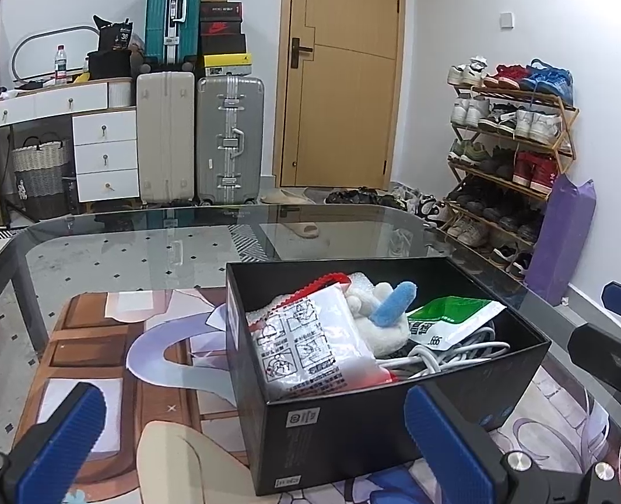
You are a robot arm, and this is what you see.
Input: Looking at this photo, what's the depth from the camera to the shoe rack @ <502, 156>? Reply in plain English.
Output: 1.55m from the camera.
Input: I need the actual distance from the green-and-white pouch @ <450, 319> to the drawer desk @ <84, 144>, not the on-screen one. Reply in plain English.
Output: approx 1.90m
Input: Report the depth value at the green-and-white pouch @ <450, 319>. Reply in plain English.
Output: Around 0.20m.
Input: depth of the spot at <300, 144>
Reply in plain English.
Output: 2.43m from the camera.
